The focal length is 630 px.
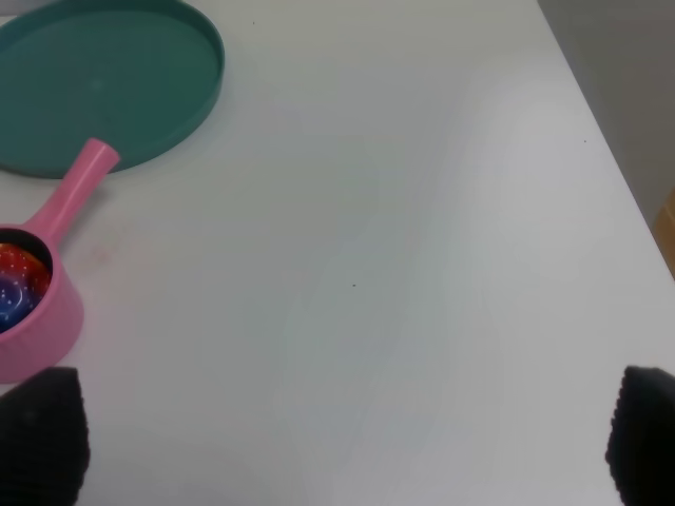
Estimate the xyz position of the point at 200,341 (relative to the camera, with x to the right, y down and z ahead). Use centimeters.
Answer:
(-8.2, 5.2, 39.1)

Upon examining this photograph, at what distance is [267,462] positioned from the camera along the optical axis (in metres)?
0.34

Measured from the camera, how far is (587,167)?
0.47m

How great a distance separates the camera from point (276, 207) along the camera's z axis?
1.493ft

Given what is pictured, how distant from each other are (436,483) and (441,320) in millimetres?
99

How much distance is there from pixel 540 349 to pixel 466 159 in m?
0.16

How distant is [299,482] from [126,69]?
0.39 metres

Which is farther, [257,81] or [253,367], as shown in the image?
[257,81]

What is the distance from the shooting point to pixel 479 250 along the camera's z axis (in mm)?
425

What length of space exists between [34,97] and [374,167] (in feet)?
0.96

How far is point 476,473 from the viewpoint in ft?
1.10

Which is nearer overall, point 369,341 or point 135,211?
point 369,341

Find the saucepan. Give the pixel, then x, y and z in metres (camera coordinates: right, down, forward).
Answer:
(47, 316), at (-0.160, 0.033, 0.358)

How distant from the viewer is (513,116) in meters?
0.50

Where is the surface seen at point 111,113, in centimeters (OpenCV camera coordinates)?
(-18.0, -11.6, 51.6)

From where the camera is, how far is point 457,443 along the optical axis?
1.136ft

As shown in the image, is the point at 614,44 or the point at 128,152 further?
the point at 614,44

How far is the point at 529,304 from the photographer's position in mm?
398

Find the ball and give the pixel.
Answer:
(15, 290)
